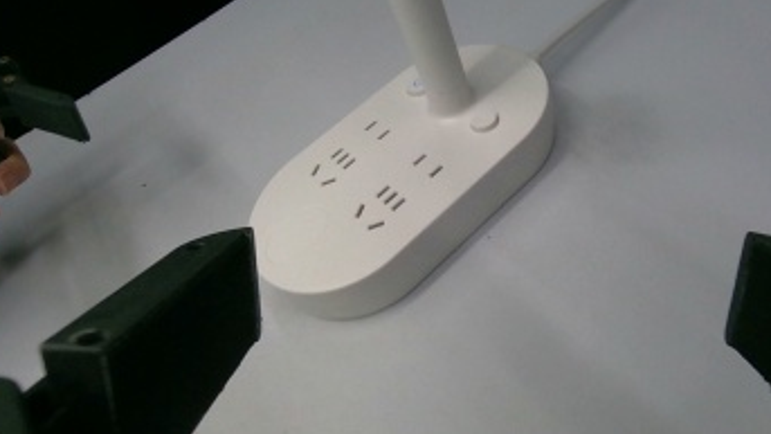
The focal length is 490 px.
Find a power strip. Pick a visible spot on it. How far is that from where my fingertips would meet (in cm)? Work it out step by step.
Where the fingertips would meet: pixel (480, 235), depth: about 11.2 cm
Power strip: pixel (372, 205), depth: about 23.4 cm
Ahead = object depth - fingertip depth = 23.4 - 11.2 = 12.2 cm
Right of the fingertips: about -4.2 cm
Down from the fingertips: about -0.7 cm
Straight-line distance = sqrt(ahead^2 + right^2 + down^2) = sqrt(12.2^2 + (-4.2)^2 + (-0.7)^2) = 12.9 cm
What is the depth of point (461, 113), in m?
0.25
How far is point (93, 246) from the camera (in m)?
0.33
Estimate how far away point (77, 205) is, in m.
0.36
